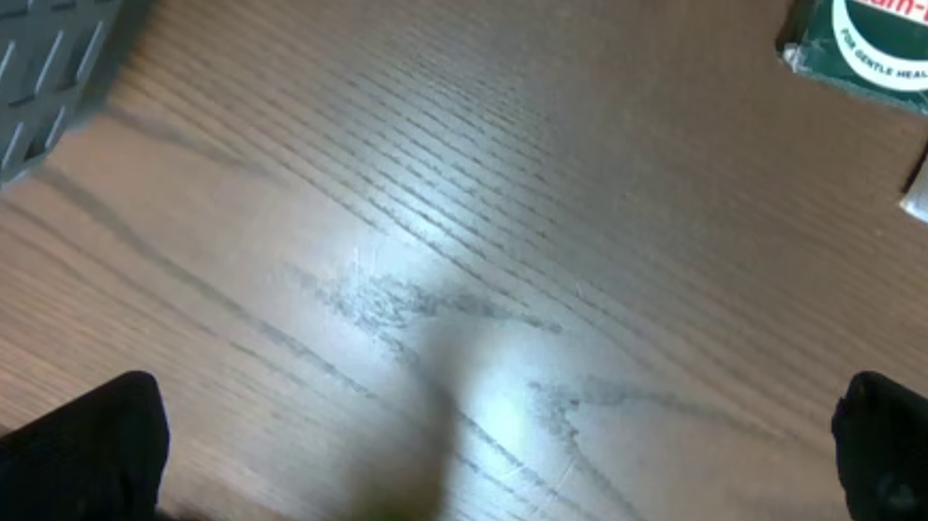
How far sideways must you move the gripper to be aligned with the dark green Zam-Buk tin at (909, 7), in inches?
right 5.4in
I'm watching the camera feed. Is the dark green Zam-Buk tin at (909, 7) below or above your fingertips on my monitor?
above
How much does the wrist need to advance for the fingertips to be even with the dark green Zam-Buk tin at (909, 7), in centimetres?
approx. 15.8cm
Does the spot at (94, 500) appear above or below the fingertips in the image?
below
